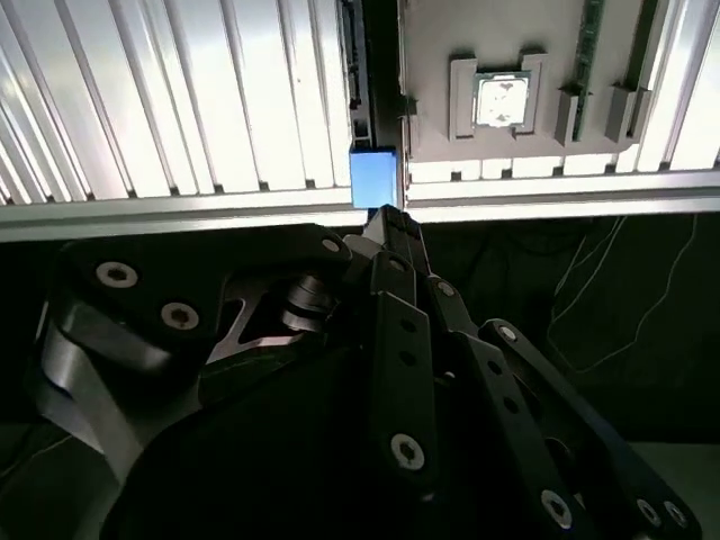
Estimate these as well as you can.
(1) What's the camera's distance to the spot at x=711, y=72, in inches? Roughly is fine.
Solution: 12 in
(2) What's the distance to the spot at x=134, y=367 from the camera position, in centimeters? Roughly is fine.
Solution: 7 cm
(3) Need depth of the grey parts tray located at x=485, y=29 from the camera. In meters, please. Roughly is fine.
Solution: 0.29 m
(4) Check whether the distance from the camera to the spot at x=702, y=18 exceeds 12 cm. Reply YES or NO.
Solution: YES
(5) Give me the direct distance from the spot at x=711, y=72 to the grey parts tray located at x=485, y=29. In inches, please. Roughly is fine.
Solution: 6 in
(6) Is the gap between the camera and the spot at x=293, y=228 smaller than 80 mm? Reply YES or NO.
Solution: NO
